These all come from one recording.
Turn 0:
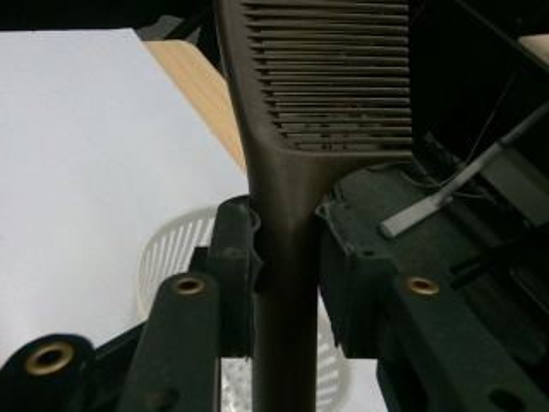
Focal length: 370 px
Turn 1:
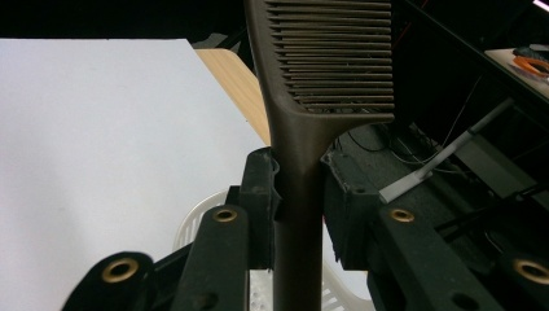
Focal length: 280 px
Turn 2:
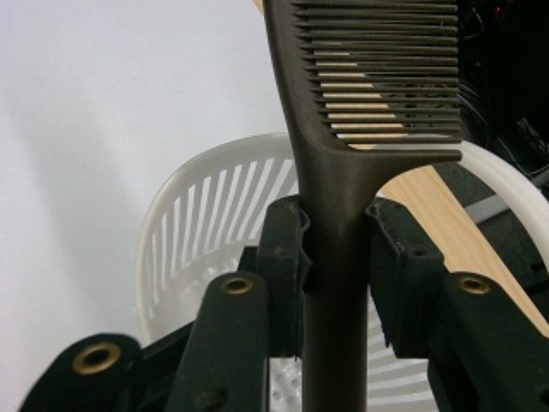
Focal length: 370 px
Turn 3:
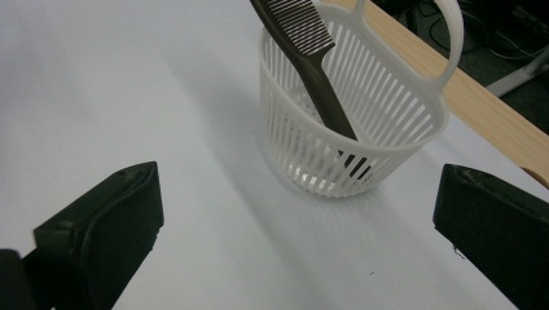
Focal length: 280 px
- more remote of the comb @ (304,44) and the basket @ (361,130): basket
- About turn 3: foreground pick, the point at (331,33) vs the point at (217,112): point at (331,33)
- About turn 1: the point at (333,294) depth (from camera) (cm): 18
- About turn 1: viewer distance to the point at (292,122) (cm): 9
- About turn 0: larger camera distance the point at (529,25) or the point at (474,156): point at (474,156)
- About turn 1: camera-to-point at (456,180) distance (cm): 164
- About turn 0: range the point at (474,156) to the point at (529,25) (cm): 54
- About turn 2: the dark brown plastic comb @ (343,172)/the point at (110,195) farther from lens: point at (110,195)
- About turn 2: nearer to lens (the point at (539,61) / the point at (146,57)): point at (146,57)
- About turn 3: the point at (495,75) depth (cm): 129
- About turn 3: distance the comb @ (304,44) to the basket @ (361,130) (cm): 10
